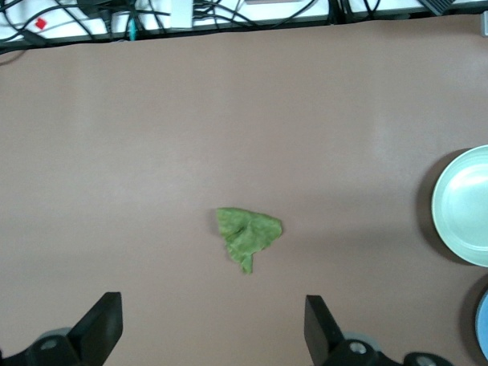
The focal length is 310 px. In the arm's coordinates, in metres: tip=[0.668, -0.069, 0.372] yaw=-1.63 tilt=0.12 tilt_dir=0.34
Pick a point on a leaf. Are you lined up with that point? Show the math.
Leaf: pixel (248, 231)
Going straight down, the gripper lands at: (238, 235)
Offset right in the picture ≈ 0.016 m
Offset up in the picture ≈ 0.006 m
Picture right, in the arm's axes = (cos(yaw), sin(yaw)) = (cos(-1.63), sin(-1.63)) = (-0.059, -0.998)
Picture up, in the arm's axes = (-sin(yaw), cos(yaw)) = (0.998, -0.059)
Move = offset right · picture right + offset up · picture up = 0.016 · (-0.059, -0.998) + 0.006 · (0.998, -0.059) = (0.005, -0.016) m
New position = tip + move = (0.668, -0.069) + (0.005, -0.016) = (0.673, -0.085) m
Distance to move = √(0.005² + (-0.016)²) = 0.017 m
Lined up (within 0.02 m)? 0.017 < 0.02, so yes
